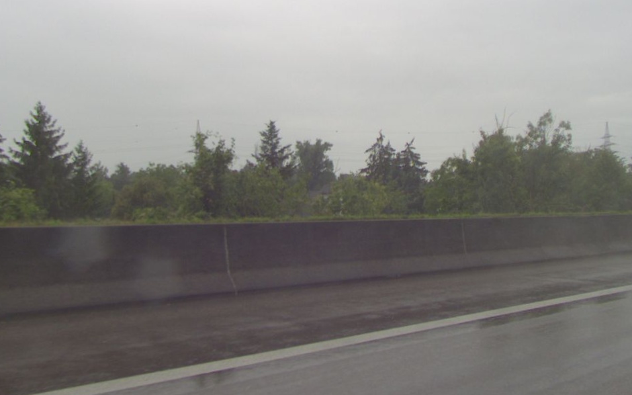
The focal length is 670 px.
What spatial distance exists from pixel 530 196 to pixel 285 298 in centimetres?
2669

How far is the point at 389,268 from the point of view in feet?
44.0

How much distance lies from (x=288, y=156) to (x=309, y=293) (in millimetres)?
39590

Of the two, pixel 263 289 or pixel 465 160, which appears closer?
pixel 263 289

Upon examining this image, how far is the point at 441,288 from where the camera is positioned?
12070 millimetres

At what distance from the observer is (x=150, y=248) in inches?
396

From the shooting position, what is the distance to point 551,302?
10195 millimetres

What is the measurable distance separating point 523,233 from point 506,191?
1363 cm

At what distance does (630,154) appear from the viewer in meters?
34.6

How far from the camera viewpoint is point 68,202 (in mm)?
44649

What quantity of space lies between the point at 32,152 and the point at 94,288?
38.2m

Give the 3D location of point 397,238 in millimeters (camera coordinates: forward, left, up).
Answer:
(13763, -1653, -807)

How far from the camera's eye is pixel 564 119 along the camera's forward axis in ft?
147

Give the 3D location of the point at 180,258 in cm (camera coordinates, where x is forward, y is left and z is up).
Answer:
(1037, 213, -92)

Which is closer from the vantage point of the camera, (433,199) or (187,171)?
(187,171)

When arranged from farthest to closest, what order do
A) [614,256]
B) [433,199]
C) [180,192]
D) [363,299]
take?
1. [433,199]
2. [614,256]
3. [180,192]
4. [363,299]

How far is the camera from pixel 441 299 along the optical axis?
34.4 feet

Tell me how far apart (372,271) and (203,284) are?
12.9 feet

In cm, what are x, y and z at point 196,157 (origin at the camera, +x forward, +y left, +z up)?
(1734, 314, 102)

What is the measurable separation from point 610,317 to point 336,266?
5.08 meters

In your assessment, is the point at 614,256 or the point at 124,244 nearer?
the point at 124,244

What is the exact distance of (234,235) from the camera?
11.2 m

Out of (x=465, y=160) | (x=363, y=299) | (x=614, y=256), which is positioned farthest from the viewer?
(x=465, y=160)
